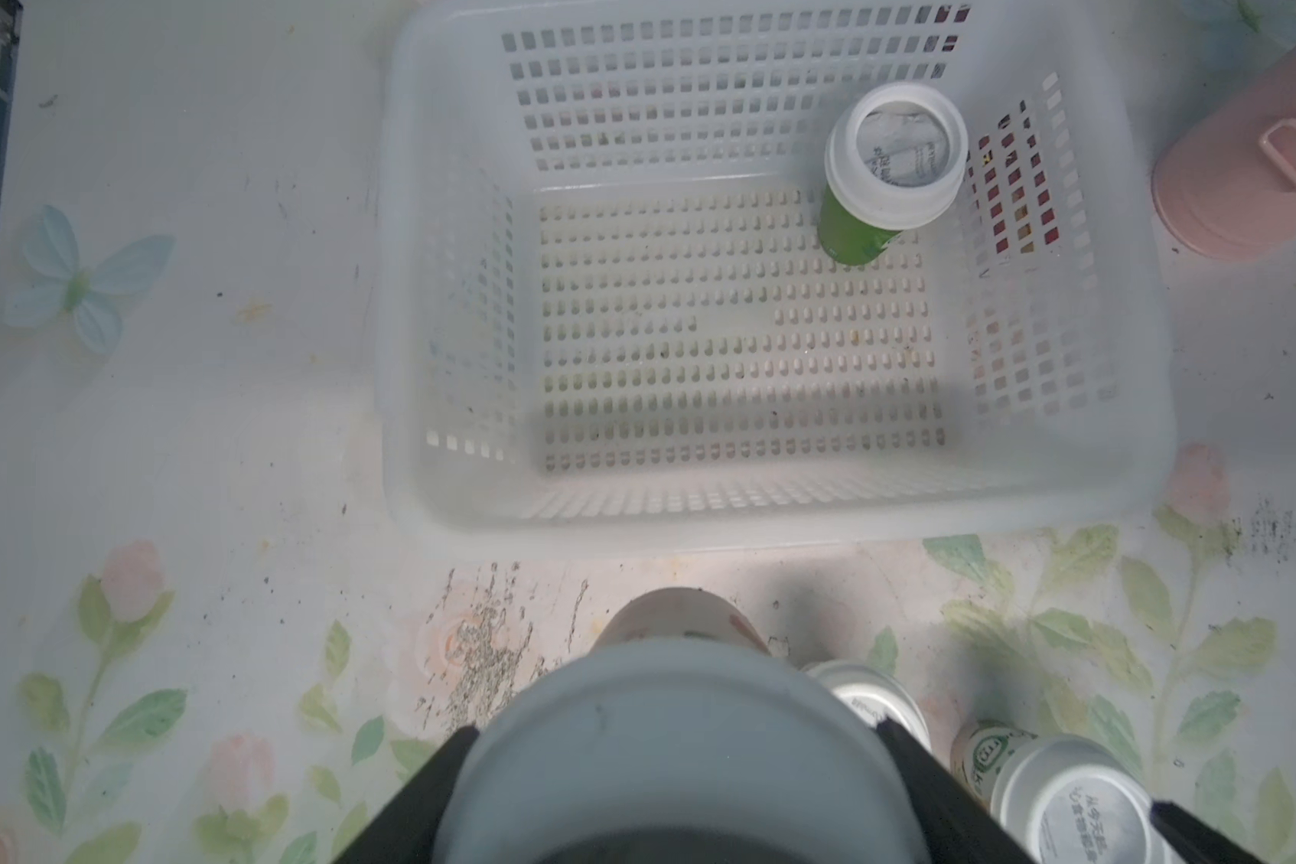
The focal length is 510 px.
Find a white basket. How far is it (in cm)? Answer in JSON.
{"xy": [649, 382], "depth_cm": 33.1}
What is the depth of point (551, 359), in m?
0.330
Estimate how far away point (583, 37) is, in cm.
27.9
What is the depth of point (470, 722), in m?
0.303
